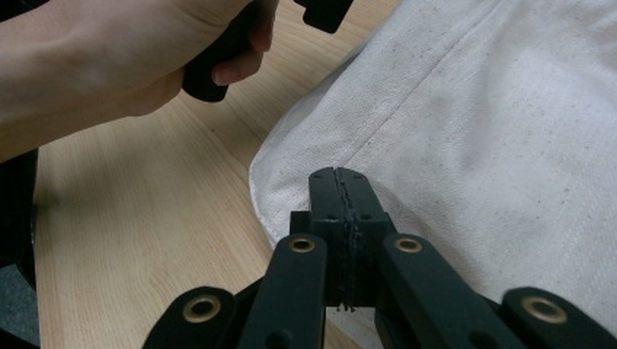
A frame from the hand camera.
depth order the point at (93,239) vs the point at (456,234) - farther: point at (93,239)
the point at (211,138) depth (from camera) (cm): 19.5
range to the point at (95,290) (cm): 14.5
camera range to the point at (347,272) (cm): 8.1
true distance the point at (70,294) to the point at (93,239) (cm): 2.8
the point at (165,34) z-depth (cm): 11.7
